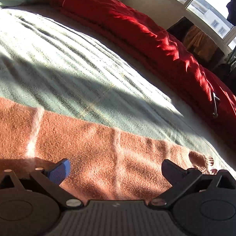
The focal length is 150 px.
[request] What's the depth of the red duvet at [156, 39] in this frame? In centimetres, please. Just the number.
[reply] 47.7
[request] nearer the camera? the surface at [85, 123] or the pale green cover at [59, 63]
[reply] surface at [85, 123]
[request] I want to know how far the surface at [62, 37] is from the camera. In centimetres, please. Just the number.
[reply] 34.2
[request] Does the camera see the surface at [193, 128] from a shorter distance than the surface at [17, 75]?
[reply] no
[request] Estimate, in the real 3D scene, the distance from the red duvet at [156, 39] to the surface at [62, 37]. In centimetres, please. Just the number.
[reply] 33.5
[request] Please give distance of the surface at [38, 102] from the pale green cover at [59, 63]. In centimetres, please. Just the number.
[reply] 12.0
